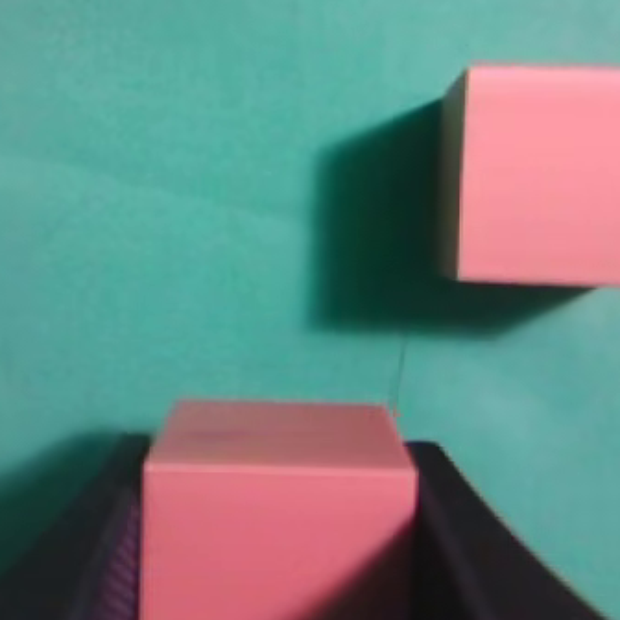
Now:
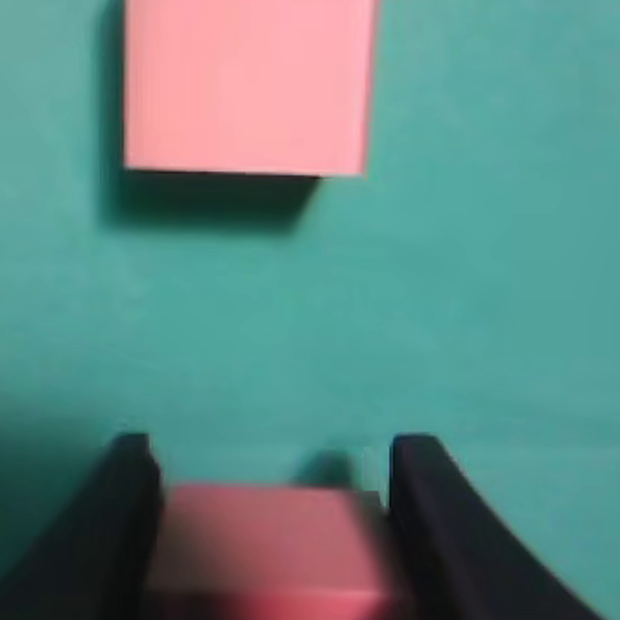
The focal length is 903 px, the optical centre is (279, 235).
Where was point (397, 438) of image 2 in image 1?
on the gripper
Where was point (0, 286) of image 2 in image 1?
out of view
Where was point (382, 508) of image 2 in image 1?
on the gripper
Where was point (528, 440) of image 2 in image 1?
out of view
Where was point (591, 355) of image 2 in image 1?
out of view
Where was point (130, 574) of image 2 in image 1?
on the gripper
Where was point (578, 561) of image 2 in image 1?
out of view
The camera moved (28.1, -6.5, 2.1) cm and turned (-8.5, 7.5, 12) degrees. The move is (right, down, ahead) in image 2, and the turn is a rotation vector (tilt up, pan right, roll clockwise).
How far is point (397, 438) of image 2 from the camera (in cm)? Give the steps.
Same point in image 1: it moves with the camera, so can't triangulate
Depth by eye ≈ 11.7 cm
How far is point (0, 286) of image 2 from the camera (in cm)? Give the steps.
Same point in image 1: out of view, so can't triangulate
Depth by eye ≈ 15.4 cm
